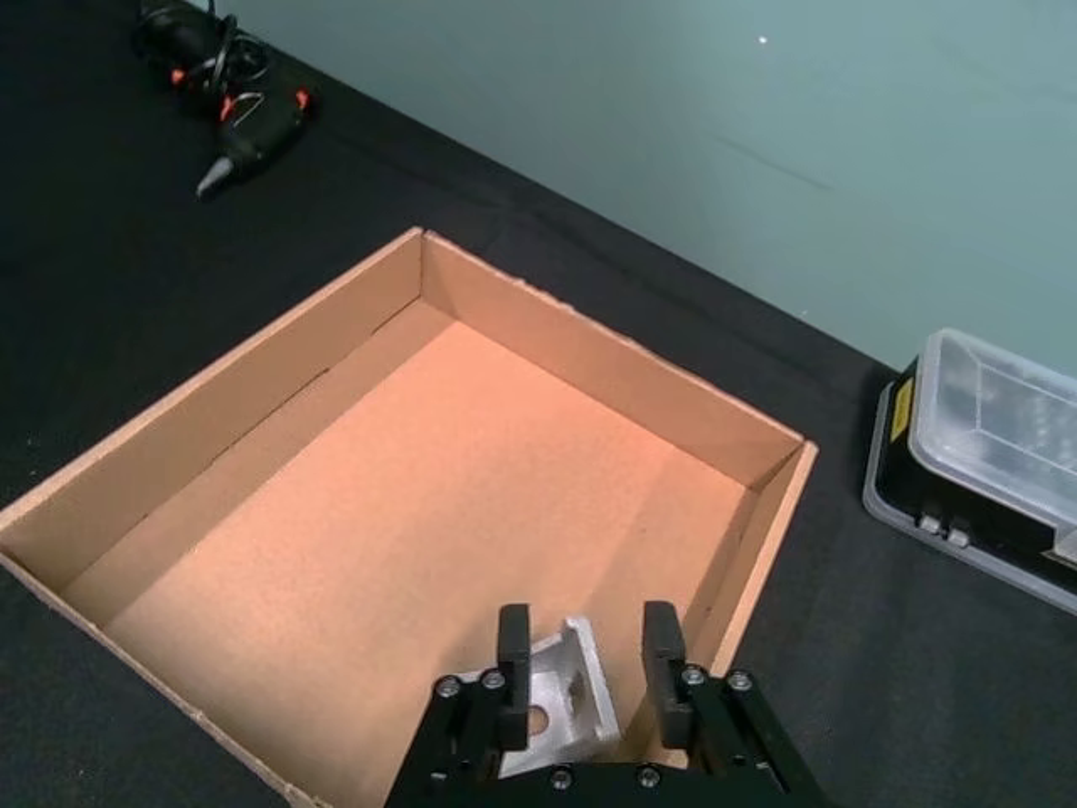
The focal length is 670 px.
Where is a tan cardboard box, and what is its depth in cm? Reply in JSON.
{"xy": [431, 450], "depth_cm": 27.6}
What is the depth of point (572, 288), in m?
0.36
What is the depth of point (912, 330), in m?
0.62
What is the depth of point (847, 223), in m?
0.59
